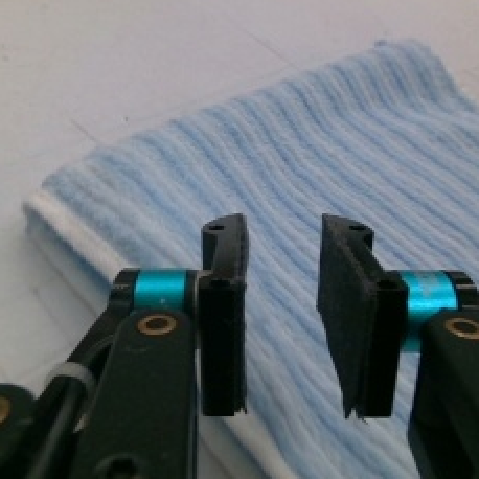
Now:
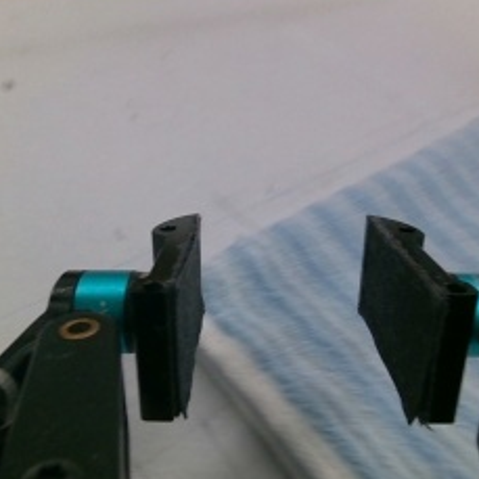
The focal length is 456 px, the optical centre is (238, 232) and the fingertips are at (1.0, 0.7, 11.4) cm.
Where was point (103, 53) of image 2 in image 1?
out of view
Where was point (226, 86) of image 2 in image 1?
[102, 33]
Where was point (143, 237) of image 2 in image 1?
out of view
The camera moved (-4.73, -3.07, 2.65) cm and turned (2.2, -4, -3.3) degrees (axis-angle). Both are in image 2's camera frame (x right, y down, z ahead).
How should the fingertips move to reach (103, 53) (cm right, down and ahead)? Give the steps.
Match in image 1: out of view, so can't triangulate
Depth by eye ≈ 24.1 cm
Right of the camera = (x - centre x) × depth / focal length = (103 - 238) × 24.1 / 456 = -7.1 cm
Down from the camera = (y - centre y) × depth / focal length = (53 - 232) × 24.1 / 456 = -9.5 cm
Offset = (right, down, depth) - fingertips = (-7.1, -9.5, 24.1) - (1.0, 0.7, 11.4) = (-8.1, -10.2, 12.7) cm
Between the fingers? no
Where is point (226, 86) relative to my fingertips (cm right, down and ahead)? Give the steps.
Match in image 1: (102, 33)
Lens distortion: small
Corrected for the turn = (102, 33) rotated by (-2.2, 4, 3.3) degrees = (149, 50)
Disparity in x = 149 - 226 = -77 px
Pixels from centre = 149 - 238 = -89 px
Depth = (focal length × move right - pixels from centre × move ahead) / disparity = (456 × (-4.73) - (-89) × 2.65) / (-77) = (-2156.88 - (-235.85)) / (-77) = -1921.03 / (-77) = 24.9 cm
Right of the camera = (x - centre x) × depth / focal length = (226 - 238) × 24.9 / 456 = -0.7 cm
Down from the camera = (y - centre y) × depth / focal length = (86 - 232) × 24.9 / 456 = -8.0 cm
Offset = (right, down, depth) - fingertips = (-0.7, -8.0, 24.9) - (1.0, 0.7, 11.4) = (-1.7, -8.7, 13.5) cm
Between the fingers? no
